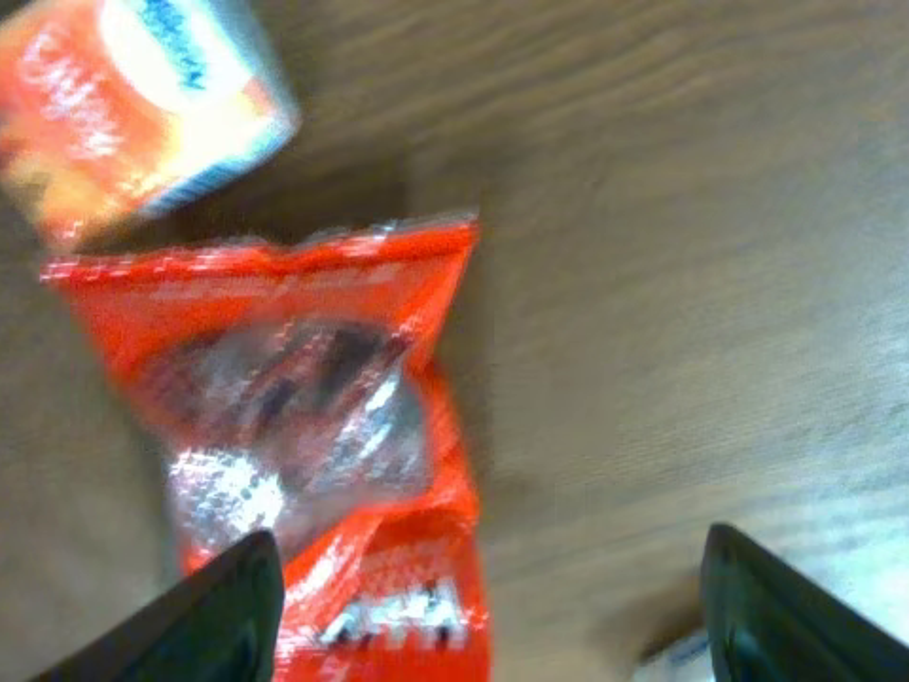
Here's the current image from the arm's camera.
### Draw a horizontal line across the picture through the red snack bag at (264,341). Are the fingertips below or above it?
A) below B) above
A) below

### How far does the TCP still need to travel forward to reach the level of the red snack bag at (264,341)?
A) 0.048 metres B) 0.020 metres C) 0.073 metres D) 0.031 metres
C) 0.073 metres

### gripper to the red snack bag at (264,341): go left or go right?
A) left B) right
A) left

